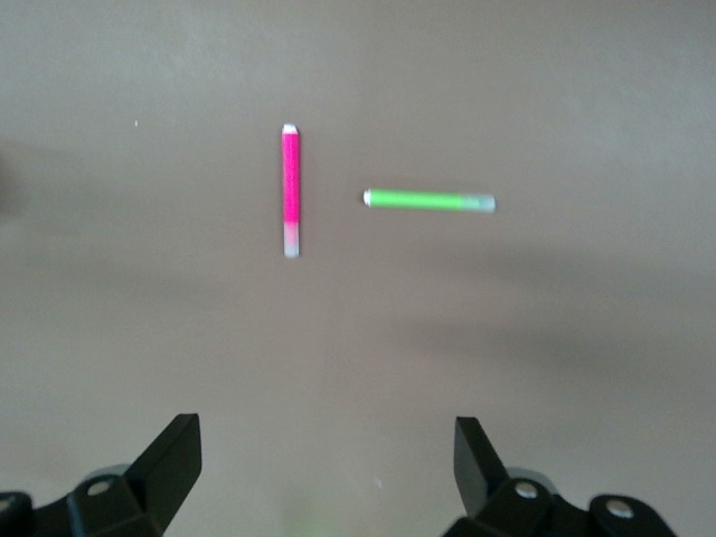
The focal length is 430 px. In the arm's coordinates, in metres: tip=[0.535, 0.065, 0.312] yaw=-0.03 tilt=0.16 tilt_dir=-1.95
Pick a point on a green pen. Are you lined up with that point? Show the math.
Green pen: at (374, 196)
Where the gripper would land: (363, 249)
Offset right in the image ≈ 0.011 m
Offset up in the image ≈ 0.057 m
Image right, in the arm's axes = (cos(yaw), sin(yaw)) = (cos(-0.03), sin(-0.03)) = (1.000, -0.030)
Image up, in the arm's axes = (-sin(yaw), cos(yaw)) = (0.030, 1.000)
Move = offset right * image right + offset up * image up = 0.011 * (1.000, -0.030) + 0.057 * (0.030, 1.000) = (0.013, 0.057) m
Goal = tip + move = (0.535, 0.065) + (0.013, 0.057) = (0.548, 0.122) m
Length of the move = sqrt(0.013^2 + 0.057^2) = 0.058 m
Lined up (within 0.02 m)? 0.058 >= 0.02, so no
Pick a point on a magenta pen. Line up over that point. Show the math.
Magenta pen: at (289, 134)
Where the gripper would land: (363, 249)
Offset right in the image ≈ -0.074 m
Offset up in the image ≈ 0.119 m
Image right, in the arm's axes = (cos(yaw), sin(yaw)) = (cos(-0.03), sin(-0.03)) = (1.000, -0.030)
Image up, in the arm's axes = (-sin(yaw), cos(yaw)) = (0.030, 1.000)
Move = offset right * image right + offset up * image up = -0.074 * (1.000, -0.030) + 0.119 * (0.030, 1.000) = (-0.070, 0.121) m
Goal = tip + move = (0.535, 0.065) + (-0.070, 0.121) = (0.465, 0.186) m
Length of the move = sqrt((-0.070)^2 + 0.121^2) = 0.140 m
Lined up already (within 0.02 m)? 0.140 >= 0.02, so no
